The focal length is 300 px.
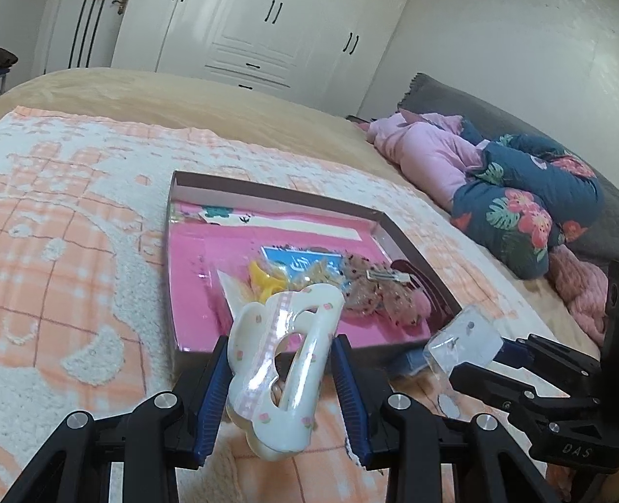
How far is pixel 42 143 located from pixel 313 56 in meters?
2.652

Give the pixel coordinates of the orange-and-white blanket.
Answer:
(11,278)

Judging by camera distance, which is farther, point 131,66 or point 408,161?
point 131,66

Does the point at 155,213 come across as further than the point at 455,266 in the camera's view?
No

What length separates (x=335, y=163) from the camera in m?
0.725

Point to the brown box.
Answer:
[178,273]

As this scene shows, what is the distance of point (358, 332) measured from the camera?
10.64 inches

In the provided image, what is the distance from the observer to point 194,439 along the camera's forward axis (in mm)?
62

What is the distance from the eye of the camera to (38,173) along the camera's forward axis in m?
0.245

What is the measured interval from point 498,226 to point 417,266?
19.43 inches

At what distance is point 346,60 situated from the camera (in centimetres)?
246.9

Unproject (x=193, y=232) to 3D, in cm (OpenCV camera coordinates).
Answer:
(-11.5, -2.0, 28.7)

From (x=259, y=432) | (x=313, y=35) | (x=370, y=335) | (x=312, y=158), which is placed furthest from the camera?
(x=313, y=35)

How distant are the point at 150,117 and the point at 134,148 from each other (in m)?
0.207

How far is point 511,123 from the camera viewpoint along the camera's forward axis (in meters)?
1.415

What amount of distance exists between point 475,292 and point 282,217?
0.346 meters

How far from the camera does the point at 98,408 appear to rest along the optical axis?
0.120 m

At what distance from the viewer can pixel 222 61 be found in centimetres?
210.2

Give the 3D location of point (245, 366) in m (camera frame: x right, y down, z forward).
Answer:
(-0.022, 0.040, 0.099)
